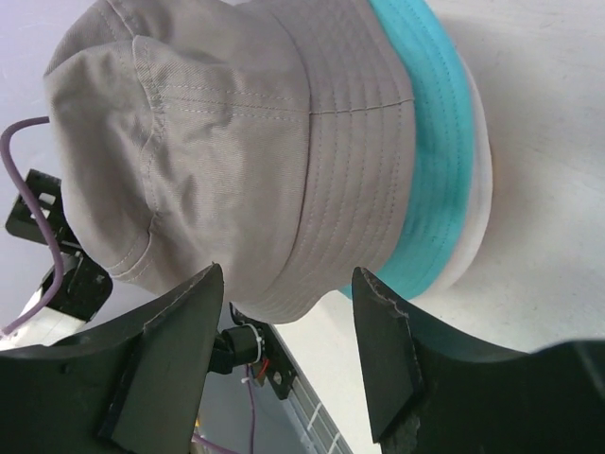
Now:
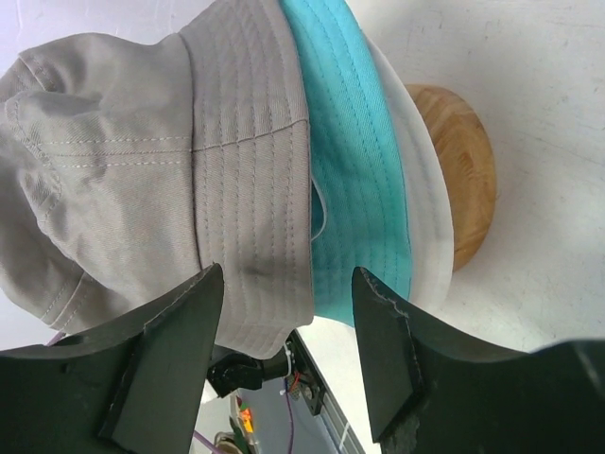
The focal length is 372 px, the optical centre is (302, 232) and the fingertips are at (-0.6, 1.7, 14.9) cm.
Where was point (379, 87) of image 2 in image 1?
[465, 84]
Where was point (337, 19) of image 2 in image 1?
[426, 27]
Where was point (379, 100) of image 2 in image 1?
[464, 94]
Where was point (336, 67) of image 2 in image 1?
[429, 64]
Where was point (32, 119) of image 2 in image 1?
[165, 61]
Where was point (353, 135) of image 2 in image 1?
[438, 119]
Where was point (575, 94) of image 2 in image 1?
[569, 117]
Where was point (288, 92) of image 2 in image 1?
[395, 77]
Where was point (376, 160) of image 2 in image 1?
[453, 141]
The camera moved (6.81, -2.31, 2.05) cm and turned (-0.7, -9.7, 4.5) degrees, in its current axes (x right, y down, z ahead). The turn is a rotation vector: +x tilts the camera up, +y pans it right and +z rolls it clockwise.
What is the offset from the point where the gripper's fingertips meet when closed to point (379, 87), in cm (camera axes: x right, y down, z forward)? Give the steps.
In image 1: (465, 84)
Lens distortion: small
Corrected for the turn = (465, 84) rotated by (0.7, 9.7, -4.5) degrees = (534, 48)
Parallax in x = 534 - 379 = 155 px
Pixels from centre = 534 - 302 = 232 px
Depth = (focal length · move right - pixels from centre · move ahead) / parallax = (372 · 6.81 - 232 · 2.05) / 155 = (2533.32 - 475.6) / 155 = 2057.72 / 155 = 13.3 cm
Right of the camera = (x - centre x) · depth / focal length = (379 - 302) · 13.3 / 372 = 2.8 cm
Down from the camera = (y - centre y) · depth / focal length = (87 - 232) · 13.3 / 372 = -5.2 cm
Offset = (right, down, depth) - fingertips = (2.8, -5.2, 13.3) - (-0.6, 1.7, 14.9) = (3.4, -6.9, -1.6) cm
Between the fingers? no
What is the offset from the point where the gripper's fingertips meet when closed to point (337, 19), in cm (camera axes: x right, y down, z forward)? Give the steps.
In image 1: (426, 27)
Lens distortion: small
Corrected for the turn = (426, 27) rotated by (0.7, 9.7, -4.5) degrees = (483, -6)
Parallax in x = 483 - 337 = 146 px
Pixels from centre = 483 - 302 = 181 px
Depth = (focal length · move right - pixels from centre · move ahead) / parallax = (372 · 6.81 - 181 · 2.05) / 146 = (2533.32 - 371.05) / 146 = 2162.27 / 146 = 14.8 cm
Right of the camera = (x - centre x) · depth / focal length = (337 - 302) · 14.8 / 372 = 1.4 cm
Down from the camera = (y - centre y) · depth / focal length = (19 - 232) · 14.8 / 372 = -8.5 cm
Offset = (right, down, depth) - fingertips = (1.4, -8.5, 14.8) - (-0.6, 1.7, 14.9) = (2.0, -10.2, -0.1) cm
Between the fingers? no
